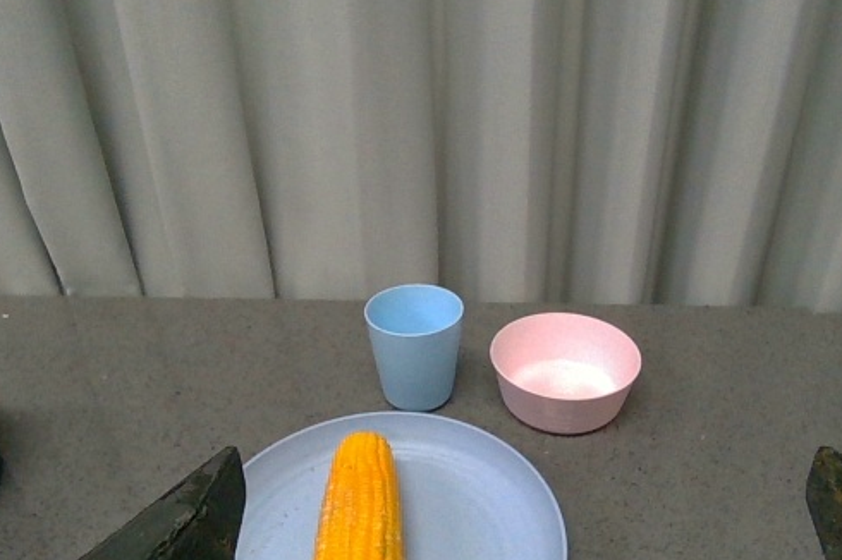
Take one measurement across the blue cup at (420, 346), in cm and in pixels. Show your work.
True span ~ 6.5 cm
Edges: (372, 346), (457, 346)
Apparent span = 457 - 372 = 85 px
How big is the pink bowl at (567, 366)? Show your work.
True span ~ 11.3 cm
Edges: (497, 373), (638, 373)
Apparent span = 638 - 497 = 141 px
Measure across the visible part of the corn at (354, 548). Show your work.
True span ~ 4.9 cm
Edges: (315, 548), (402, 548)
Apparent span = 402 - 315 = 87 px
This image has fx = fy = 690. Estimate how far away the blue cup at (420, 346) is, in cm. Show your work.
Distance from the camera = focal length * true span / apparent span = 690 * 6.5 / 85 = 52.8 cm
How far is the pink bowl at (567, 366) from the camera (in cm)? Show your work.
Distance from the camera = focal length * true span / apparent span = 690 * 11.3 / 141 = 55.3 cm
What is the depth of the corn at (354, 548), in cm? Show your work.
Distance from the camera = focal length * true span / apparent span = 690 * 4.9 / 87 = 38.9 cm
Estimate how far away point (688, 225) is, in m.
0.69
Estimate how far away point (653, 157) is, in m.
0.64
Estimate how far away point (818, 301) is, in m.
0.69
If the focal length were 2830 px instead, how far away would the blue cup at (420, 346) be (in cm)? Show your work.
Distance from the camera = focal length * true span / apparent span = 2830 * 6.5 / 85 = 216.4 cm
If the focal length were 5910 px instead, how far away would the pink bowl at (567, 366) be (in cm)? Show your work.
Distance from the camera = focal length * true span / apparent span = 5910 * 11.3 / 141 = 473.6 cm
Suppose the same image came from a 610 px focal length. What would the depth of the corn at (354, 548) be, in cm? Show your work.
Distance from the camera = focal length * true span / apparent span = 610 * 4.9 / 87 = 34.4 cm
